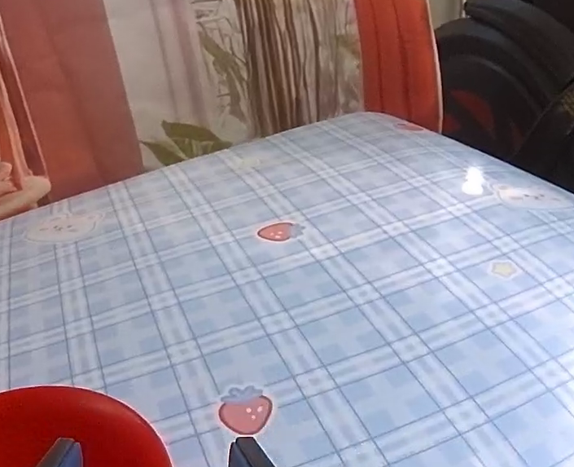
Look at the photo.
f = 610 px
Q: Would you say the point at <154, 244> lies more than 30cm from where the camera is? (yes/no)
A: Yes
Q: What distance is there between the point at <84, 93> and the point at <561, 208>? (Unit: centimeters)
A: Approx. 50.8cm
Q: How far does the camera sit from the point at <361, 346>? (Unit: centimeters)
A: Approx. 30.7cm
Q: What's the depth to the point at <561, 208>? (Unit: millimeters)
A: Approx. 419mm
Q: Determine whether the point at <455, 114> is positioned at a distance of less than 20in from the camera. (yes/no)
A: No
